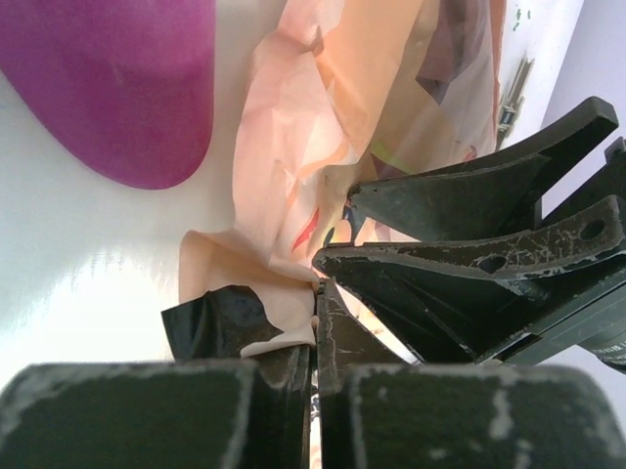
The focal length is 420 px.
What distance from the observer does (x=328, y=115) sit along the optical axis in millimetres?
143

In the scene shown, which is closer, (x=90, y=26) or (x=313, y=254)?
(x=90, y=26)

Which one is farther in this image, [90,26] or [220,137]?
[220,137]

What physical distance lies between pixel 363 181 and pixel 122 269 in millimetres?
108

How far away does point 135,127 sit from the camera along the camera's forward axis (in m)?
0.120

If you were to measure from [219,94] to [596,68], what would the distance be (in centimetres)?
75.1

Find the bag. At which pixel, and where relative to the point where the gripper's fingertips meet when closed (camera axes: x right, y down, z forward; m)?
(280, 337), offset (-0.008, 0.004, -0.059)

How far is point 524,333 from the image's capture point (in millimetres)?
144

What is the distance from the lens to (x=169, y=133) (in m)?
0.129

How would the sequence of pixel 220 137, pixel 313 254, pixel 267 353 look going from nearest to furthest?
1. pixel 267 353
2. pixel 220 137
3. pixel 313 254

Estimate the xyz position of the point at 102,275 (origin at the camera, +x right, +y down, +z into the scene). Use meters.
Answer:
(-0.065, 0.013, 0.131)

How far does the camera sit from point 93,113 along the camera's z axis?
110 millimetres

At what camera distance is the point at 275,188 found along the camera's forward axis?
0.140 m

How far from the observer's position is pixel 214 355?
12.0 cm

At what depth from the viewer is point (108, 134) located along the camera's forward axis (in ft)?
0.375

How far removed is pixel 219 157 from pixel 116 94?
4.6cm

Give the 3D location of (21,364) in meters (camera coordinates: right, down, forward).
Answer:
(-0.083, 0.037, 0.119)

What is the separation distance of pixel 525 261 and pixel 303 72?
9.5 cm
